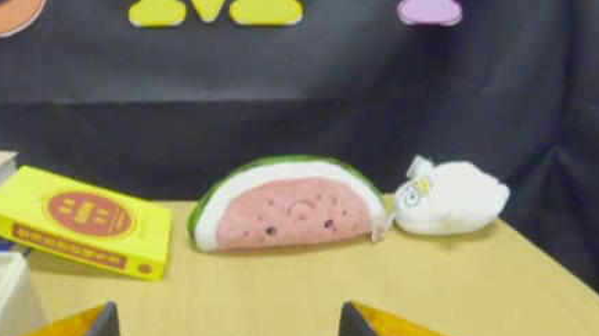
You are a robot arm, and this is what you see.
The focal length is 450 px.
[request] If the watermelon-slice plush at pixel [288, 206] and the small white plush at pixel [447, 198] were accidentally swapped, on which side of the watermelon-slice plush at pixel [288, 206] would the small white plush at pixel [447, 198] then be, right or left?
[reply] left
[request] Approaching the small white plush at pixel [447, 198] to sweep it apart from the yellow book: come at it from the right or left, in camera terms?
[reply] left
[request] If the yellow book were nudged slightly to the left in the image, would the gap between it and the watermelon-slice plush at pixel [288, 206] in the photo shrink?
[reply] no
